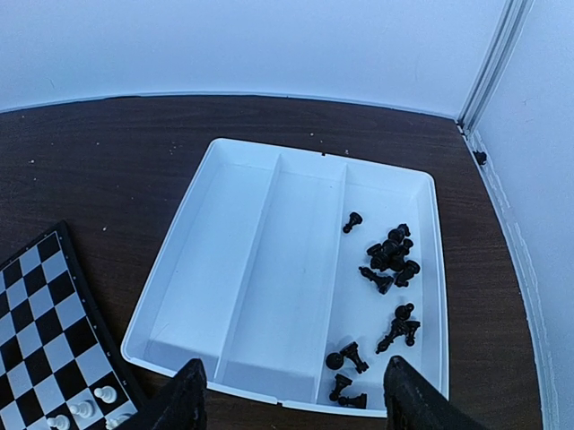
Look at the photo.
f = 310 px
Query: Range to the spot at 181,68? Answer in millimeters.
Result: Maybe 481 millimeters.
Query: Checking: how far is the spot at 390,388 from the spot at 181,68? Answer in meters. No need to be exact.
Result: About 0.56 meters, straight-line.
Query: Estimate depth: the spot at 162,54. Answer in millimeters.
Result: 457 millimeters, roughly.
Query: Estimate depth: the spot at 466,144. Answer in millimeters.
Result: 450 millimeters or so.
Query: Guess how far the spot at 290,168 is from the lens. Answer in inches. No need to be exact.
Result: The spot at 290,168 sits about 15 inches away.
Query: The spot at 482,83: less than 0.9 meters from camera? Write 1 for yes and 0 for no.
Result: 1
